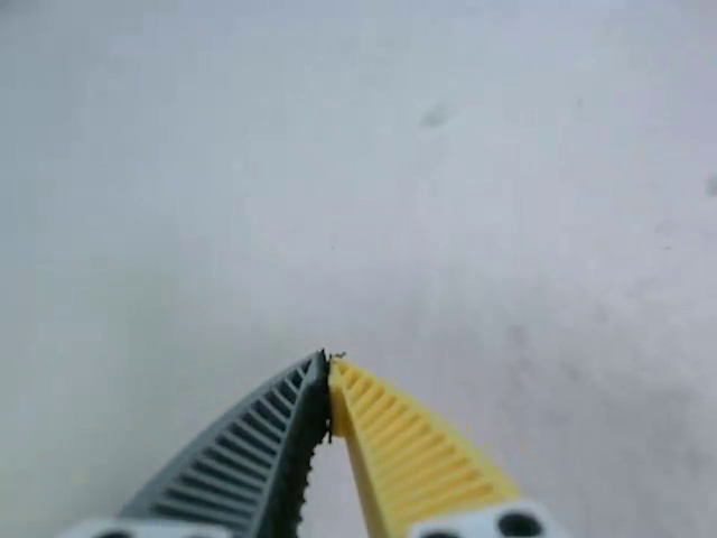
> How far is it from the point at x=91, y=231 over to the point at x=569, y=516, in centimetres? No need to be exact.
about 23 centimetres
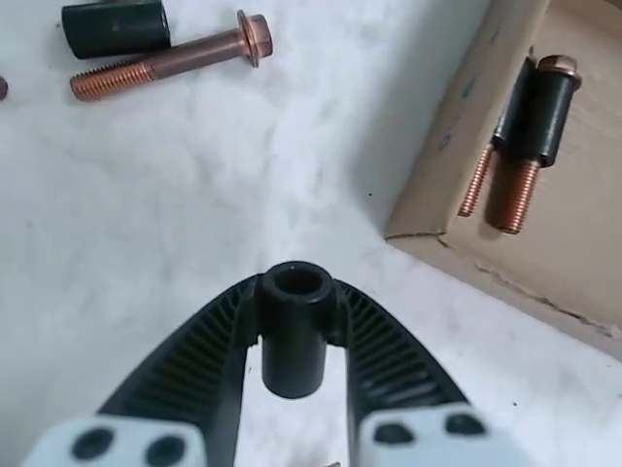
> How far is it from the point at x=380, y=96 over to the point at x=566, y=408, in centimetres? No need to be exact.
about 15 centimetres
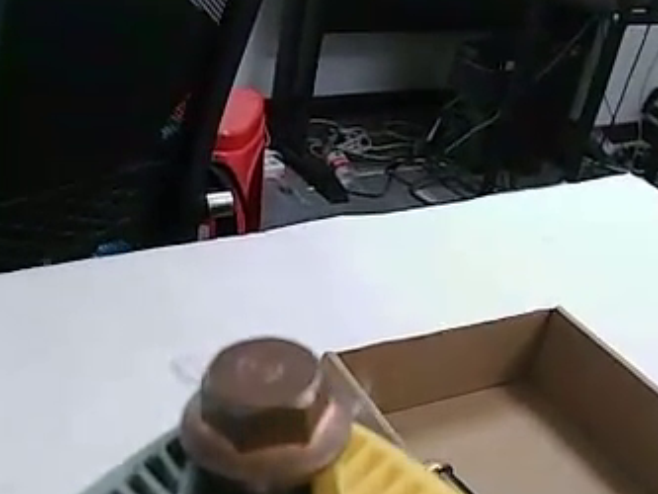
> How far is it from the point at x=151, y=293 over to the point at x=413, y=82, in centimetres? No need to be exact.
about 245 centimetres
